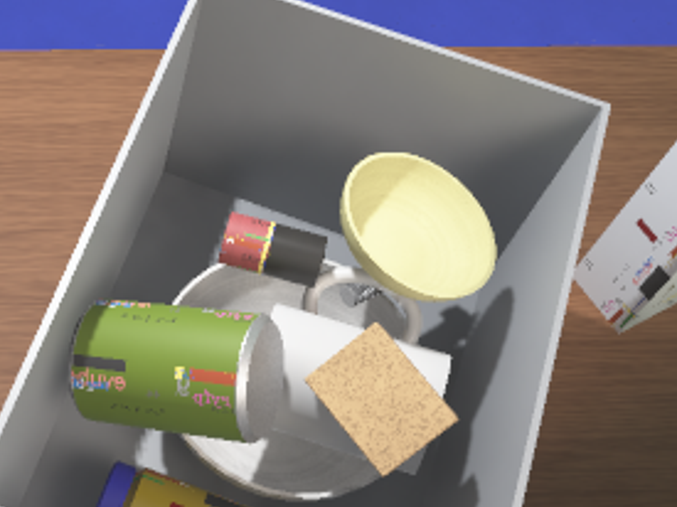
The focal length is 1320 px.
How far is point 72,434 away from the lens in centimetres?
87.9

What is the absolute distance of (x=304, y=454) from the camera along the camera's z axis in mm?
910

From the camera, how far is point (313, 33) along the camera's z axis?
84.8cm

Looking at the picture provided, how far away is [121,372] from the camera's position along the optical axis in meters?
0.74

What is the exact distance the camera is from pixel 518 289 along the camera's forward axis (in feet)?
2.89

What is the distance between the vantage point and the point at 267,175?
3.214 feet

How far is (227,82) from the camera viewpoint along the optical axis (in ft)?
2.97
